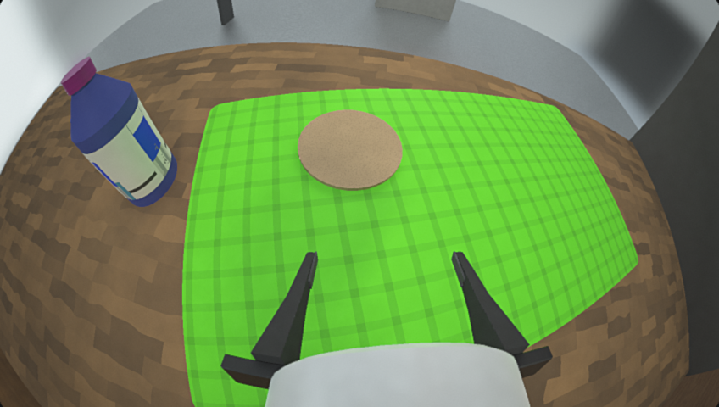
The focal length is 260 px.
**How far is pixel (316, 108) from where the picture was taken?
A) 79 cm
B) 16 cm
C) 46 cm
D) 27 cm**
D

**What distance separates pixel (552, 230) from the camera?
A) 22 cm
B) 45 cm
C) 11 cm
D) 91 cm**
A

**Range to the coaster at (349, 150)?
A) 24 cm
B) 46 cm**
A

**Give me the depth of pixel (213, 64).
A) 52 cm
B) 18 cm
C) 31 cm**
C

